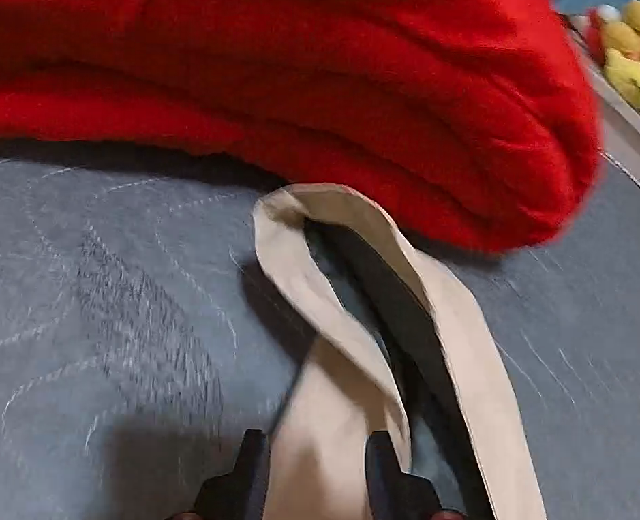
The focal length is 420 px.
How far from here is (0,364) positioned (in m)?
0.188

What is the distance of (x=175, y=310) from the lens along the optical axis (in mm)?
253

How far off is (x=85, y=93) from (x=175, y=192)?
104mm

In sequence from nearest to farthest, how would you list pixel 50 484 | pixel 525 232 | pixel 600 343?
pixel 50 484, pixel 525 232, pixel 600 343

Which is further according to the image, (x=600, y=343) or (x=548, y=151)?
(x=600, y=343)

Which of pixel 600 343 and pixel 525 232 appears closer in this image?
pixel 525 232

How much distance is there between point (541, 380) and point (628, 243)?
479 mm

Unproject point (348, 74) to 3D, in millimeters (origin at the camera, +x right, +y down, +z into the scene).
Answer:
(16, -105, 219)

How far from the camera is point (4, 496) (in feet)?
0.490

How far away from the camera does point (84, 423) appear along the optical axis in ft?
0.631

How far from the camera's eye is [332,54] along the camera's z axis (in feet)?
0.674

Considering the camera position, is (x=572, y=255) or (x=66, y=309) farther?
(x=572, y=255)

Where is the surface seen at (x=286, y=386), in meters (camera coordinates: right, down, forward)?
(-0.021, 0.078, 0.251)

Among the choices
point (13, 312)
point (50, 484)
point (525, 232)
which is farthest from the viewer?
point (525, 232)

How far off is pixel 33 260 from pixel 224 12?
19.1cm

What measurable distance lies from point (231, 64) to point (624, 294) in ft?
1.947

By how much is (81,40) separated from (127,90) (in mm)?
51

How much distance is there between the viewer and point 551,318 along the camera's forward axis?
0.391 metres

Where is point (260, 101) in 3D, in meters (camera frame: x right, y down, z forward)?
(-0.036, -0.101, 0.250)

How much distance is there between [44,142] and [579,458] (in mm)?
545

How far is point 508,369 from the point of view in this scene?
12.91 inches

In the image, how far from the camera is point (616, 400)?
14.59 inches

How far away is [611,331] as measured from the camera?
1.426ft
